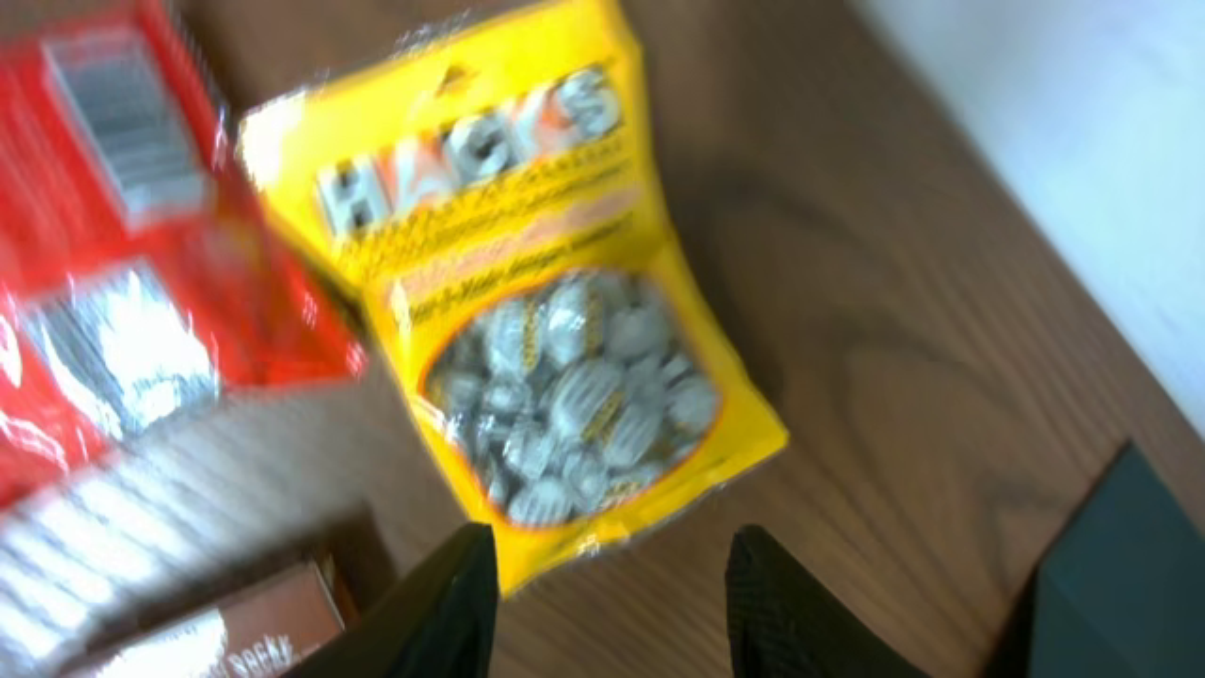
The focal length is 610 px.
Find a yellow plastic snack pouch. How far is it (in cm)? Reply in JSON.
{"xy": [454, 172], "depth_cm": 17.1}
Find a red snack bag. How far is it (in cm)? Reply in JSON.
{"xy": [164, 311], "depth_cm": 15.1}
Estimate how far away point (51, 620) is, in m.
0.178
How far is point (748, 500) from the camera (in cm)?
23.9
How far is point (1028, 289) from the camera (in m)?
0.270
